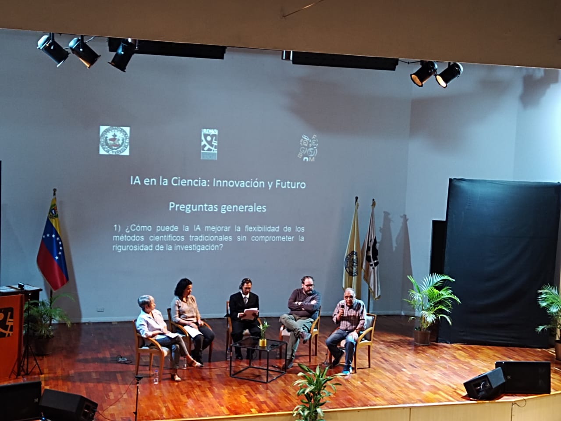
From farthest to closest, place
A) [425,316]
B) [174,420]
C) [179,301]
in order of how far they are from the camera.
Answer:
[425,316] > [179,301] > [174,420]

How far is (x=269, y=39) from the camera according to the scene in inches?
197

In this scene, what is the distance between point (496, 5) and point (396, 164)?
204 inches

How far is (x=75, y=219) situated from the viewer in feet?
29.8

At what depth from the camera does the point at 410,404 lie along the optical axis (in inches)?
245

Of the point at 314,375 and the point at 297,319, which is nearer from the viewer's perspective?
the point at 314,375

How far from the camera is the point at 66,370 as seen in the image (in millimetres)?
7066

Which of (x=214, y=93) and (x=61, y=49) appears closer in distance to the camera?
(x=61, y=49)

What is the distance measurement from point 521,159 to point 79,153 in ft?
21.6

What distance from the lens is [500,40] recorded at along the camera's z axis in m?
5.40

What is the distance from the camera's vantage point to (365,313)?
300 inches

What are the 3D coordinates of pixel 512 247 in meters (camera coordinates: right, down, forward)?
(3.30, 0.53, 8.91)

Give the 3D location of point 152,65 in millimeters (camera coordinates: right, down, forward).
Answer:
(-1891, -2143, 9258)

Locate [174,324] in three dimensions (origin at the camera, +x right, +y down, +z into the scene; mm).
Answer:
(-1250, 1342, 7379)

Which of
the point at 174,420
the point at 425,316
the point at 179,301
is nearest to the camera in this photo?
the point at 174,420

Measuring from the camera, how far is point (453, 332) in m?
8.99

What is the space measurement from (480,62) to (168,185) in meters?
5.30

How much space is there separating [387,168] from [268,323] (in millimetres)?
3200

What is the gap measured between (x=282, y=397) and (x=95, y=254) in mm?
4104

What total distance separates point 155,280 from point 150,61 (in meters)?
3.26

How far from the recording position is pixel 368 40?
5180 millimetres

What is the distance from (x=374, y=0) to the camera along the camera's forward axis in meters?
5.09

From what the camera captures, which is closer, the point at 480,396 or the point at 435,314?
the point at 480,396
